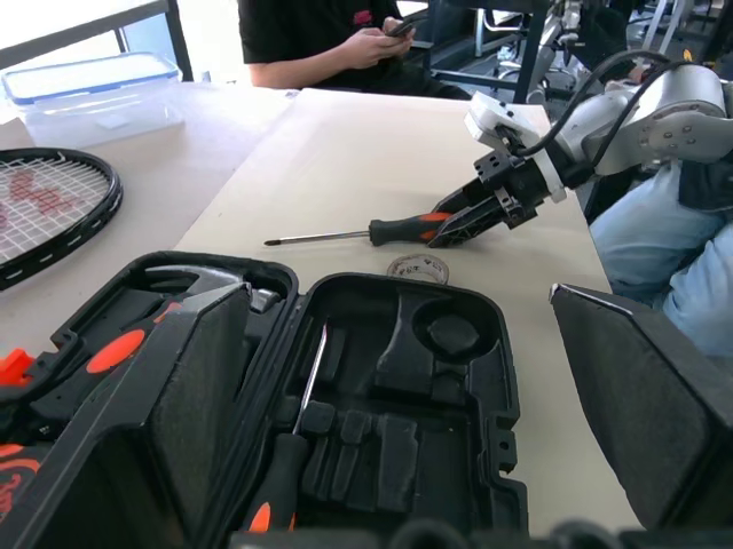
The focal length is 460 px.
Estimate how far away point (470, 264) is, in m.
0.400
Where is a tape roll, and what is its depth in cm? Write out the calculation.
Location: (424, 268)
Edges: (392, 263), (448, 271)
Span in pixels = √((448 - 392)² + (271 - 263)²) = 57 px
Physical span ≈ 4.8 cm
Depth = focal length · physical span / span in pixels = 460 · 4.8 / 57 = 38.7 cm
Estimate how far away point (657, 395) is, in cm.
6.6
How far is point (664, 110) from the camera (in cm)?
31.6
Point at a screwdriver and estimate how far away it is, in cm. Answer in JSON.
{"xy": [414, 229], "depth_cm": 40.2}
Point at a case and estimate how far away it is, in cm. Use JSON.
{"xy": [156, 463], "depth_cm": 6.1}
